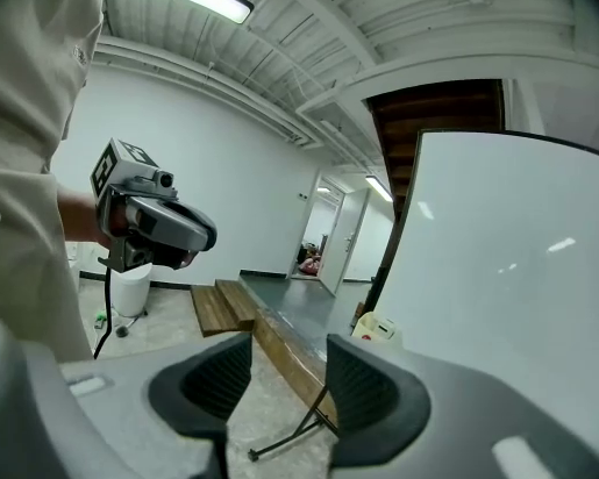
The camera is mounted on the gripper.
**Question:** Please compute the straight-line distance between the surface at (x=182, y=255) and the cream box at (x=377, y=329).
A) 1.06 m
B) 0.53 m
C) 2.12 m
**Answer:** B)

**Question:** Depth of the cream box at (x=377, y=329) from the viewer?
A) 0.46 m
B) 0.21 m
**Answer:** A)

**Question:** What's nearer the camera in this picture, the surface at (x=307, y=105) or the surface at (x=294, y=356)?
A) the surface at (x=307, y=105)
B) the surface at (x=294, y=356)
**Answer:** B)

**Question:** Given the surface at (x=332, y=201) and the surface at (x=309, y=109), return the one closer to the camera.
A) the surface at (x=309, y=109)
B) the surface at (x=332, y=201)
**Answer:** A)

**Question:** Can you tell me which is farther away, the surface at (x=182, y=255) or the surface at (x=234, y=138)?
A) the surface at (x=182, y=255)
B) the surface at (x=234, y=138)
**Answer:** B)

